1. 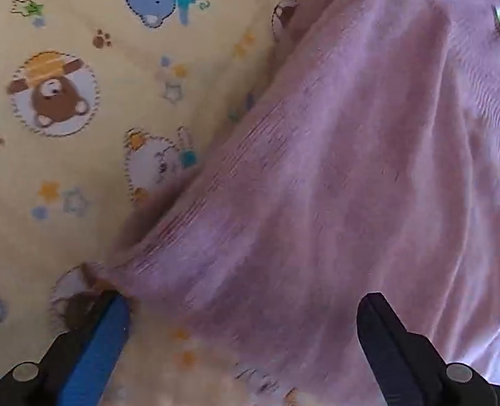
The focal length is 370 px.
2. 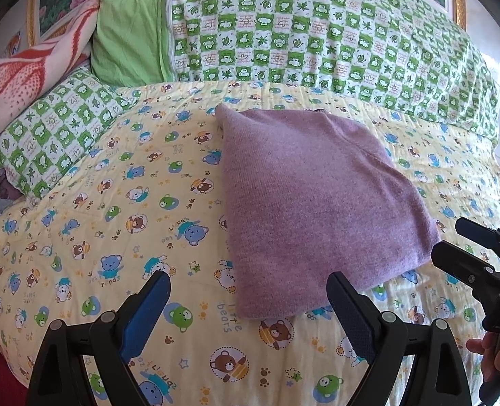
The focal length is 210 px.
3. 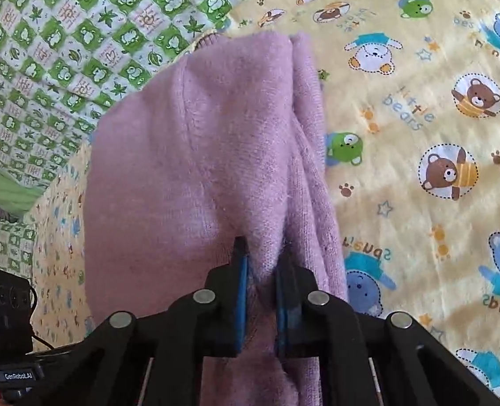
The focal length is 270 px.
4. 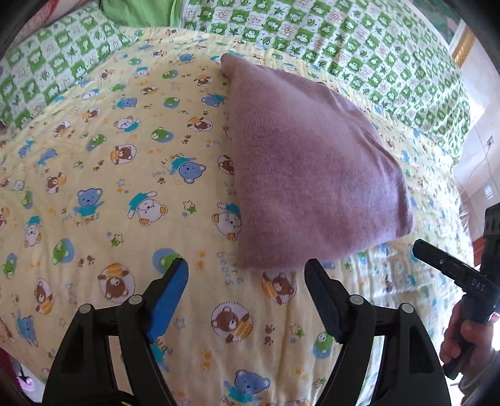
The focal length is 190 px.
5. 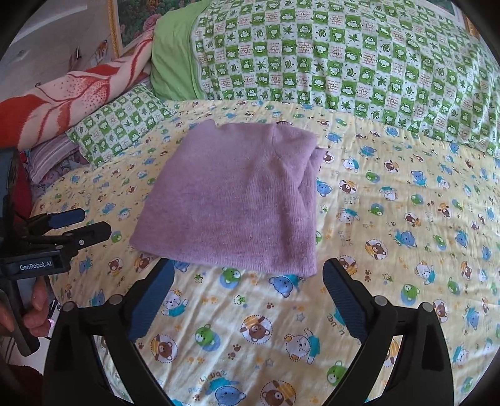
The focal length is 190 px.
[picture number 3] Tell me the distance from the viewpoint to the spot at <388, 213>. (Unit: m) 0.119
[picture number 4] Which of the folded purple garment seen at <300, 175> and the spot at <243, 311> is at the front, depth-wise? spot at <243, 311>
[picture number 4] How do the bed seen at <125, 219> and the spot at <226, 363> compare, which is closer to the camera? spot at <226, 363>
